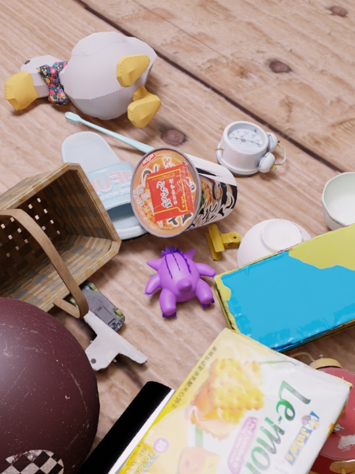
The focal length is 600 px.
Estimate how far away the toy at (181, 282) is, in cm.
83.1
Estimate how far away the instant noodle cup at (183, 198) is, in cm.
87.0
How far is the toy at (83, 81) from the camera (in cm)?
103.1
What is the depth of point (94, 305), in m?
0.80
